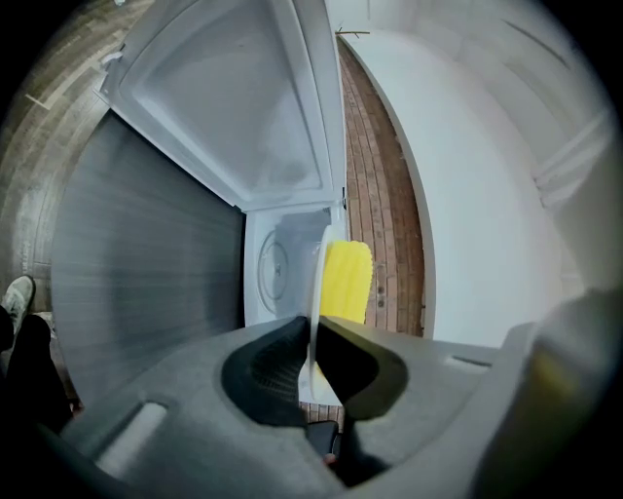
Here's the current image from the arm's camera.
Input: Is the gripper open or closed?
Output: The gripper is closed on the edge of a thin white object.
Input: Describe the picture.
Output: A gripper holds a thin white plate-like item with a bumpy yellow object beside it, in front of a white appliance with its door open.
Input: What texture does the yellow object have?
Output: The yellow object has a bumpy surface with a scalloped edge.
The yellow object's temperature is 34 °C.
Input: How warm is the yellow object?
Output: The yellow object is at 34 °C.
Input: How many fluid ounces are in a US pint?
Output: There are 16 fluid ounces in a US pint.
Input: please estimate depth for the corn @ (346,281)
In millimetres, please. Use a full sentence.
Output: From where the picture was taken, the corn @ (346,281) is about 129 millimetres away.
